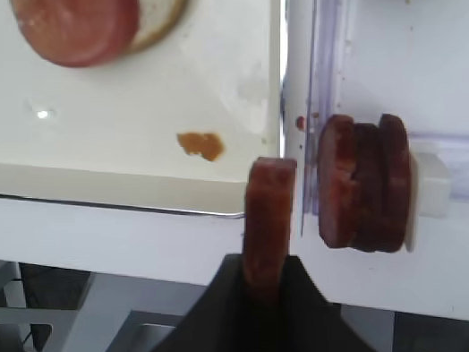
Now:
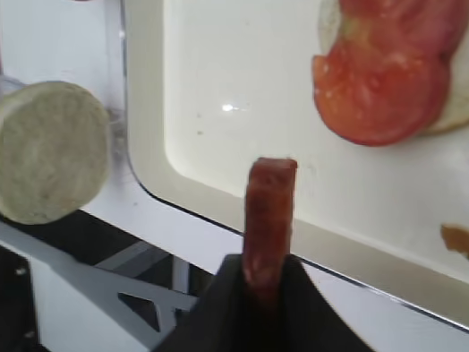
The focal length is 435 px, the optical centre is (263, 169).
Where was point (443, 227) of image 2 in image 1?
[179, 135]
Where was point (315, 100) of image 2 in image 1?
[22, 32]
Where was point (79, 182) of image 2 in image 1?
out of view
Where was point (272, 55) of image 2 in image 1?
out of view
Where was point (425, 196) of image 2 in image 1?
[156, 110]
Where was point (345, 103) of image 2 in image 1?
[49, 28]
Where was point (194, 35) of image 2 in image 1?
out of view
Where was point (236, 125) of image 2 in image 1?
out of view
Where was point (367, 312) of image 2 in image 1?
[143, 238]
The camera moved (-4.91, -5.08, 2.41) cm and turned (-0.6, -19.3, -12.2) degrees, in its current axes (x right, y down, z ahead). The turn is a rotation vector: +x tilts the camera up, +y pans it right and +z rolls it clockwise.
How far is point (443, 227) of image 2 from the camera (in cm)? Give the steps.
Same point in image 1: (179, 135)
Lens distortion: small
Without the rotation = (179, 135) rotated by (0.6, 19.3, 12.2) degrees = (335, 129)
Parallax in x = 335 - 443 = -108 px
Pixels from centre = 335 - 263 = 72 px
Depth = (focal length × move right - pixels from centre × move ahead) / parallax = (435 × (-4.91) - 72 × 2.41) / (-108) = (-2135.85 - 173.52) / (-108) = -2309.37 / (-108) = 21.4 cm
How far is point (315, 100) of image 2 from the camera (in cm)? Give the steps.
Same point in image 1: (22, 32)
Lens distortion: small
Without the rotation = (22, 32) rotated by (0.6, 19.3, 12.2) degrees = (217, 13)
Parallax in x = 217 - 315 = -98 px
Pixels from centre = 217 - 263 = -46 px
Depth = (focal length × move right - pixels from centre × move ahead) / parallax = (435 × (-4.91) - (-46) × 2.41) / (-98) = (-2135.85 - (-110.86)) / (-98) = -2024.99 / (-98) = 20.7 cm
